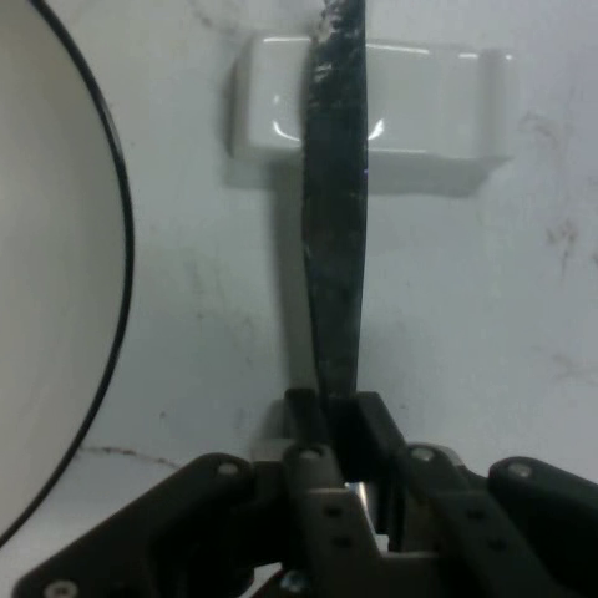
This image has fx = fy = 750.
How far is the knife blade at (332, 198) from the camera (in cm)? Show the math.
Real span ≈ 1.6 cm
Endpoints: (302, 198), (366, 198)
Apparent span = 366 - 302 = 64 px
Depth = focal length · real span / apparent span = 750 · 1.6 / 64 = 18.8 cm
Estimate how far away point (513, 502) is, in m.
0.131
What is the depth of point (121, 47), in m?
0.206
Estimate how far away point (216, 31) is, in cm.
20.8
